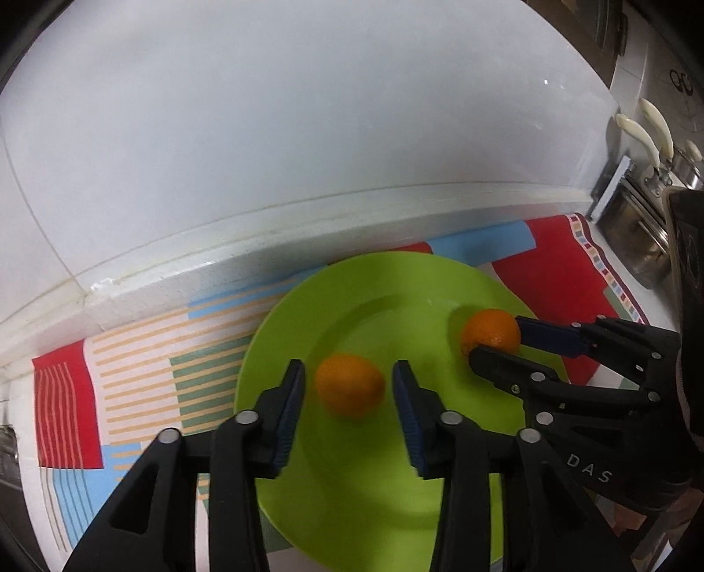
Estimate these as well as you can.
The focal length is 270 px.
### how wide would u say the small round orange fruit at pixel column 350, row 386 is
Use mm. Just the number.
33

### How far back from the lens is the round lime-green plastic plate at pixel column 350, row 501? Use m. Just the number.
0.109

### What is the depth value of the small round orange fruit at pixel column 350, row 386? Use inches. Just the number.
4.5

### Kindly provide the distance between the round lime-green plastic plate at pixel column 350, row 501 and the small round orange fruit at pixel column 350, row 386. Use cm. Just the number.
6.5

